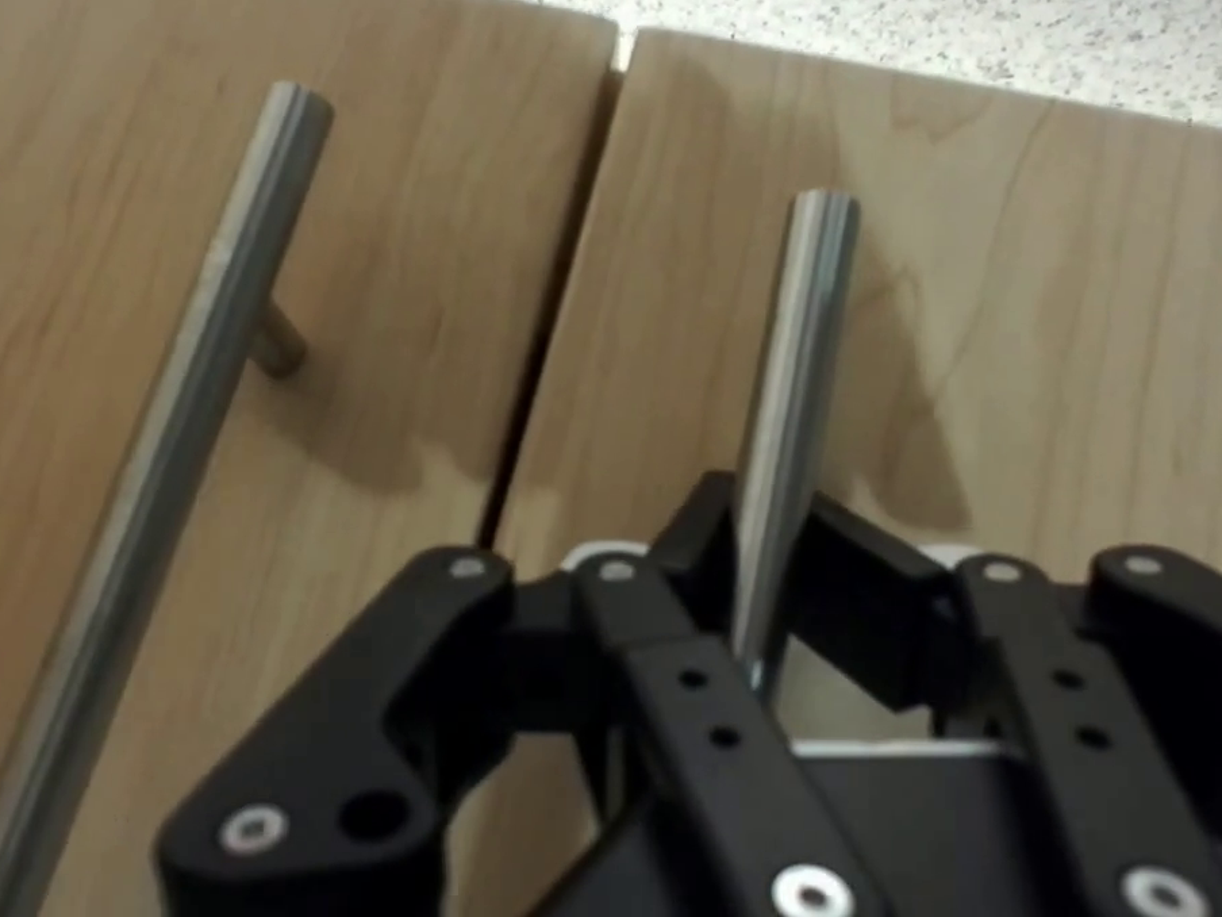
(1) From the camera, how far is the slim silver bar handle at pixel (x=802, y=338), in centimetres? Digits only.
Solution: 14.9
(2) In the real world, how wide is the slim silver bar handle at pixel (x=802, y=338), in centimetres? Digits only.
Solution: 1.1
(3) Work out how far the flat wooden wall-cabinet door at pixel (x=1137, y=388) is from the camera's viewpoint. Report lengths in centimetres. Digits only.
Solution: 18.0
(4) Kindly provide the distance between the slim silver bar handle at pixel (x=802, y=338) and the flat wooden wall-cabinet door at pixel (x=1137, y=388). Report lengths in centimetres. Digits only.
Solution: 7.5
